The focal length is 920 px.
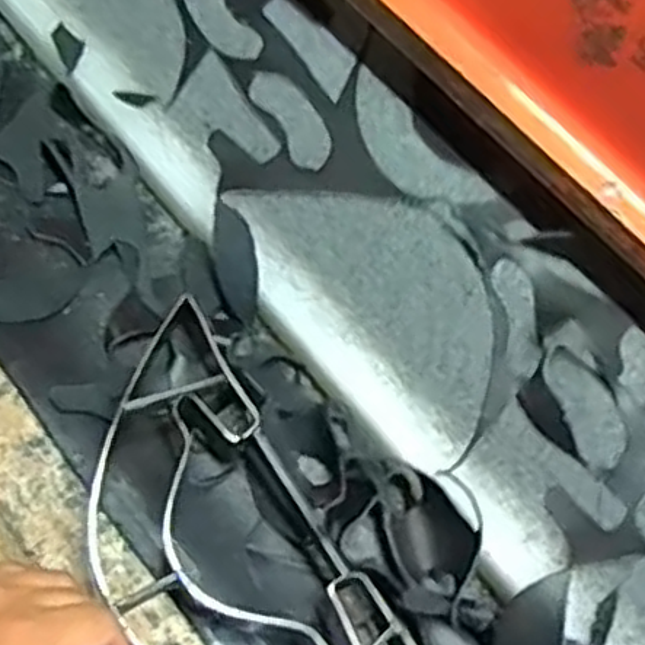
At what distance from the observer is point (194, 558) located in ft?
1.630

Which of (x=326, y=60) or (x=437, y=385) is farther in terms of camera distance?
(x=326, y=60)

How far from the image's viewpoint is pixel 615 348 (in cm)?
54.7

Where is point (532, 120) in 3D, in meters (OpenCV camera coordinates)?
(0.119, -0.115, 0.528)

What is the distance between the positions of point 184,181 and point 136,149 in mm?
38

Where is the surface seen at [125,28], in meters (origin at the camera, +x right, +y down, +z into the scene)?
(-0.130, -0.195, 0.615)

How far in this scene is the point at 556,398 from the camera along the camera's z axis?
0.530 metres

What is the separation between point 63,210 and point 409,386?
24.8 centimetres

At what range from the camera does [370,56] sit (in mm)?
624

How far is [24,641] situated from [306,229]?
0.288 metres

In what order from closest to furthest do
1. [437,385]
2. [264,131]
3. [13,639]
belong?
[13,639] → [437,385] → [264,131]

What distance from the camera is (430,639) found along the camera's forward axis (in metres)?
0.504

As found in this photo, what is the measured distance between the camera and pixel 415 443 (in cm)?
51.0

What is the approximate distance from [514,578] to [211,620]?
0.163 metres

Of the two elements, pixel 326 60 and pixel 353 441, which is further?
pixel 326 60

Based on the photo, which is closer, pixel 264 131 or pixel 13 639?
pixel 13 639

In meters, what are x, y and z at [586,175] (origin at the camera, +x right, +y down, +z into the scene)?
(0.148, -0.082, 0.521)

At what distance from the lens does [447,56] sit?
1.820ft

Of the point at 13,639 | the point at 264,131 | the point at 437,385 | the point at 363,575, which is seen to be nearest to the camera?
the point at 13,639

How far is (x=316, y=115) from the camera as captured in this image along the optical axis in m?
0.601

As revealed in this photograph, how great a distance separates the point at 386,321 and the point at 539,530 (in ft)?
0.479

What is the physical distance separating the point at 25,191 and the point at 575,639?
0.419m

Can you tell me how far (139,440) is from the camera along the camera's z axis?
52.6cm
